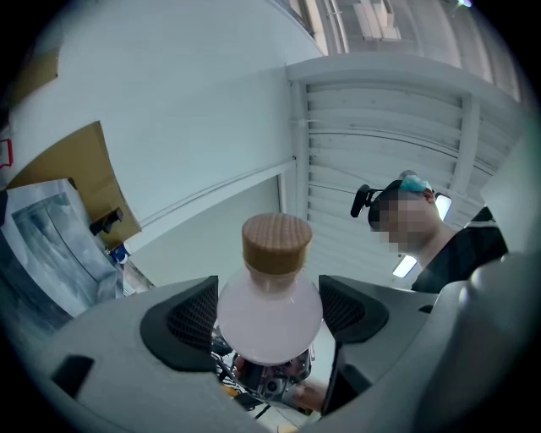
Q: Could you estimate how much farther the spot at pixel [349, 208] is from the camera than the spot at pixel [240, 144] (m)? Roughly is fine. Digits only.
A: 0.8
Q: Is the spot at pixel [157, 188] nearer to the point the photo was taken from than the spot at pixel [321, 122]? True or false?
A: True.
Q: Give me the range from the camera to the spot at pixel [371, 125]. In m, please. Roughly is fine. Digits only.
A: 1.1
Q: At what distance from the camera does the spot at pixel [320, 243] appear (m)? Roughly is fine. Digits only.
A: 2.4
